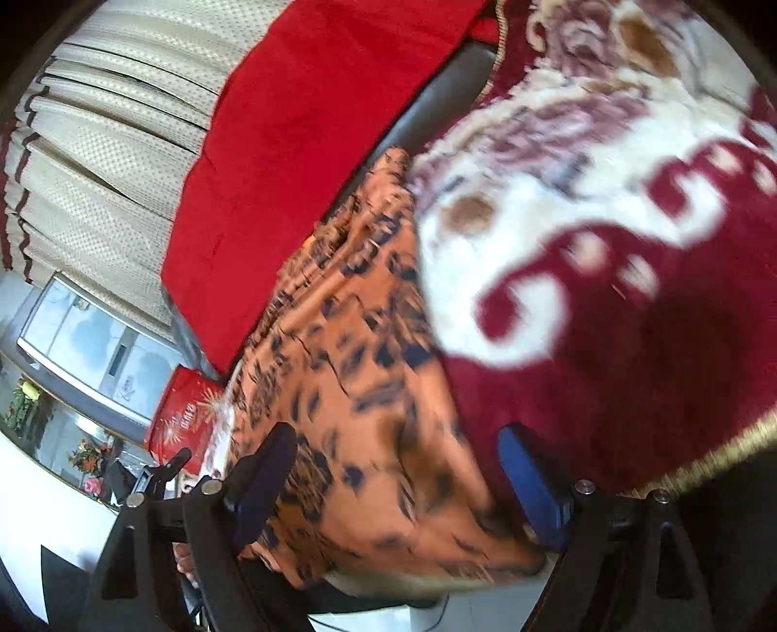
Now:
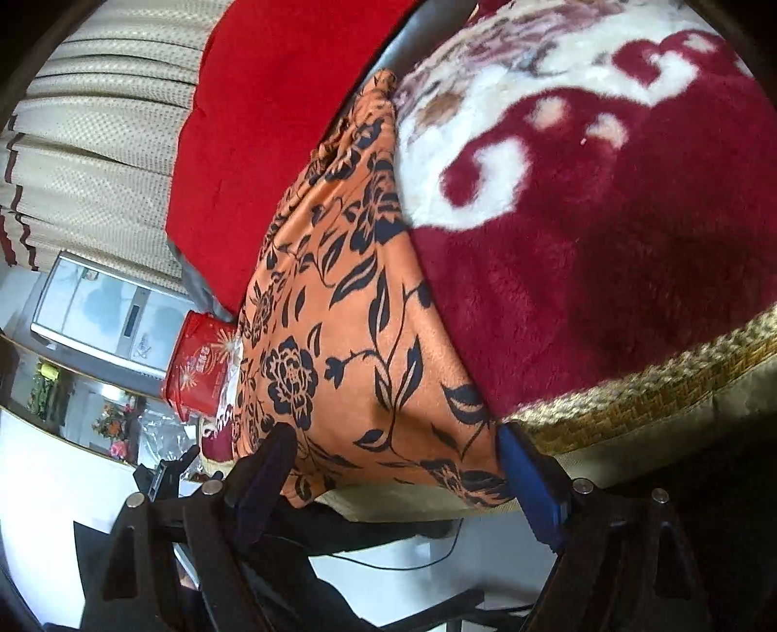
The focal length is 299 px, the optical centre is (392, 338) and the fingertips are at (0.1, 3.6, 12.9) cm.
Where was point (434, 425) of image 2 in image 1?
[456, 537]
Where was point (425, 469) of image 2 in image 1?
[441, 567]
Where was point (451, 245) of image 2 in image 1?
[487, 384]
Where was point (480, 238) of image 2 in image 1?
[516, 382]
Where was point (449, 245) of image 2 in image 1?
[485, 383]
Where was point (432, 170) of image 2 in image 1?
[463, 291]
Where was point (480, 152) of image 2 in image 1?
[516, 285]
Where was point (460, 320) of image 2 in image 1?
[491, 454]
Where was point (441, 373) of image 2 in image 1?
[470, 499]
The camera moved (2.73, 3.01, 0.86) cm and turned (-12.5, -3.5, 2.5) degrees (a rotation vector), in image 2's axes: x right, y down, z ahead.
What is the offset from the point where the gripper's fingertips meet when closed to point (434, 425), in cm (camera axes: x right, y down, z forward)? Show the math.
Same point in image 1: (456, 537)
Lens distortion: too large to triangulate
Depth by eye ≈ 12.6 cm
Right of the camera = (x − centre x) × depth ÷ focal length = (434 − 392) × 12.6 ÷ 299 = 1.8 cm
Down from the camera = (y − centre y) × depth ÷ focal length = (425 − 338) × 12.6 ÷ 299 = 3.7 cm
From the fingertips = (right, down, depth) − fingertips = (1.8, 3.7, 12.6) − (0.1, 3.6, 12.9) = (1.7, 0.1, -0.3) cm
Between the fingers? yes
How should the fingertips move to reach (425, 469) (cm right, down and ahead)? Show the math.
Same point in image 1: (441, 567)
Lens distortion: too large to triangulate
Depth by eye ≈ 14.3 cm
Right of the camera ≈ 1.7 cm
Down from the camera ≈ 6.7 cm
From the fingertips = (right, down, depth) − fingertips = (1.7, 6.7, 14.3) − (0.1, 3.6, 12.9) = (1.6, 3.1, 1.4) cm
Between the fingers? no
